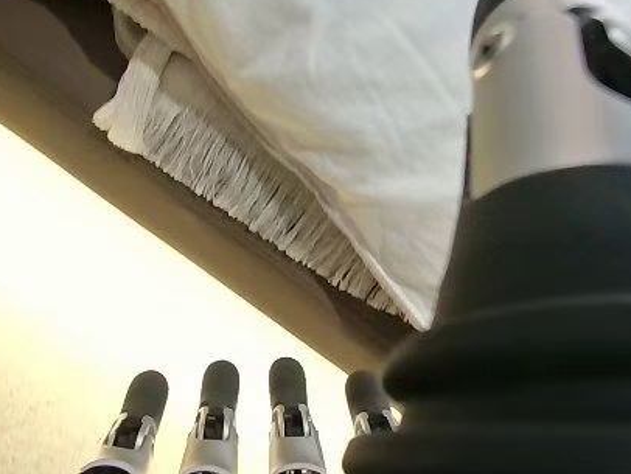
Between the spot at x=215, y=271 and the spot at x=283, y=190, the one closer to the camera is the spot at x=283, y=190.
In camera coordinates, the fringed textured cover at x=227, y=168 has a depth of twenty-six centimetres.
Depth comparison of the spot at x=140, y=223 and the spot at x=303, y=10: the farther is the spot at x=140, y=223.
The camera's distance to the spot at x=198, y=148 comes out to twenty-six centimetres.
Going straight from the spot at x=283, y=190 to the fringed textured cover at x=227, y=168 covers three centimetres.
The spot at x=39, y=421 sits thirty-two centimetres from the camera.
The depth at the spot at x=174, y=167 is twenty-six centimetres.
